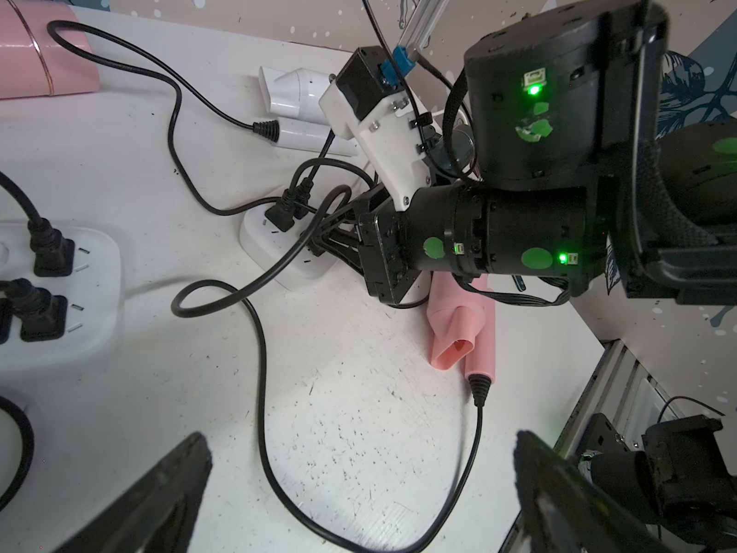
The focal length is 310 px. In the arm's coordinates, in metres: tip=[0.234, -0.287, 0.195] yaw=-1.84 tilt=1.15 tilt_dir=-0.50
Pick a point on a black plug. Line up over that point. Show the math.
Black plug: at (52, 248)
Going straight down, the gripper lands at: (246, 482)
Gap right in the image ≈ -0.152 m
Gap up in the image ≈ 0.111 m
Image right, in the arm's axes = (cos(yaw), sin(yaw)) = (cos(-1.84), sin(-1.84)) = (-0.266, -0.964)
Image up, in the arm's axes = (-sin(yaw), cos(yaw)) = (0.964, -0.266)
Move = gap right * image right + gap up * image up = -0.152 * (-0.266, -0.964) + 0.111 * (0.964, -0.266) = (0.147, 0.117) m
Target = tip + move = (0.234, -0.287) + (0.147, 0.117) = (0.381, -0.170) m
Distance to move = sqrt(0.147^2 + 0.117^2) = 0.188 m
Lined up before the move (within 0.02 m)? 0.188 >= 0.02, so no
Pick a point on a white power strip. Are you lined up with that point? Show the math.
White power strip: at (3, 238)
Going straight down, the gripper lands at: (246, 482)
Gap right in the image ≈ -0.187 m
Gap up in the image ≈ 0.122 m
Image right, in the arm's axes = (cos(yaw), sin(yaw)) = (cos(-1.84), sin(-1.84)) = (-0.266, -0.964)
Image up, in the arm's axes = (-sin(yaw), cos(yaw)) = (0.964, -0.266)
Move = gap right * image right + gap up * image up = -0.187 * (-0.266, -0.964) + 0.122 * (0.964, -0.266) = (0.167, 0.148) m
Target = tip + move = (0.234, -0.287) + (0.167, 0.148) = (0.401, -0.139) m
Distance to move = sqrt(0.167^2 + 0.148^2) = 0.223 m
Lined up (within 0.02 m)? 0.223 >= 0.02, so no
